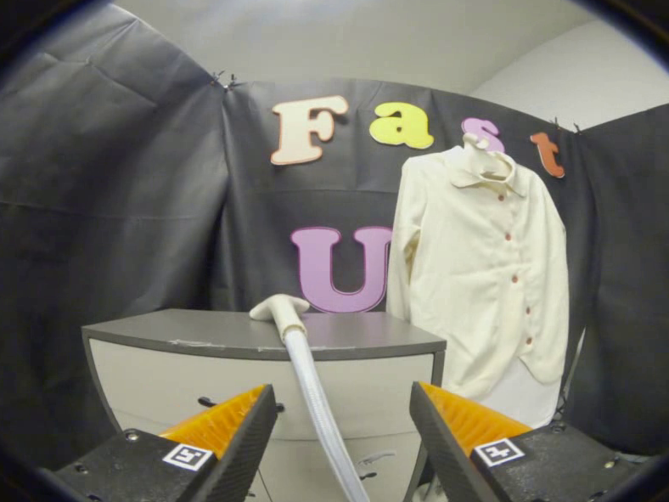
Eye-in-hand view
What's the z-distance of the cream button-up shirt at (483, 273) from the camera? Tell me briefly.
Approximately 18.7 in.
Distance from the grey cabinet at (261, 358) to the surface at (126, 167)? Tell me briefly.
Looks like 24.3 in.
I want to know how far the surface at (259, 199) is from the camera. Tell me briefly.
About 31.9 in.
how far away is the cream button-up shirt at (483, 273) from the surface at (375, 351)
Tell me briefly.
About 11.9 in apart.
